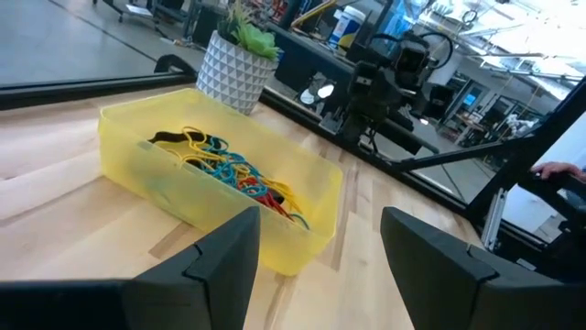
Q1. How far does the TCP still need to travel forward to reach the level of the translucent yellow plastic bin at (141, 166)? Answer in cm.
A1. 13.4 cm forward.

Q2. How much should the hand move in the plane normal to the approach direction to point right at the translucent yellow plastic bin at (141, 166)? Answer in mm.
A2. To line the gripper up with the translucent yellow plastic bin at (141, 166) in its own frame, it should move 139 mm to the left and 27 mm down.

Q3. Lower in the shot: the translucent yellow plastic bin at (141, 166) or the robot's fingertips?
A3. In the shot, the robot's fingertips appear lower than the translucent yellow plastic bin at (141, 166).

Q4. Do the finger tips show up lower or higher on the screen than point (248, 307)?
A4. In the 2D image, the finger tips appear higher than point (248, 307).

